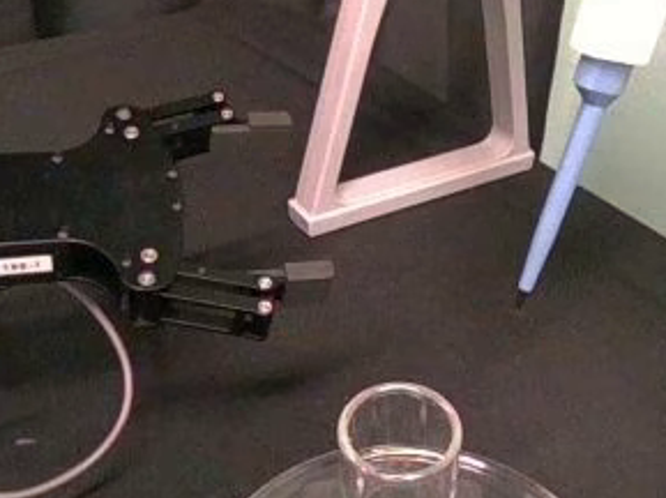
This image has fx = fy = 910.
* **camera-to-point at (x=84, y=365) distance:** 42.4 cm
* **farther target (the point at (x=123, y=487), the point at (x=270, y=197)):** The point at (x=270, y=197)
* **depth diff the point at (x=651, y=107) - the point at (x=475, y=144):** 25.6 cm
* **the point at (x=328, y=28) distance to camera:** 78.0 cm
* **measured depth of the point at (x=289, y=42):** 74.5 cm
* **the point at (x=123, y=487) to the point at (x=651, y=107) dist:** 67.4 cm
* **Euclidean the point at (x=270, y=197)–the point at (x=289, y=42):** 23.9 cm
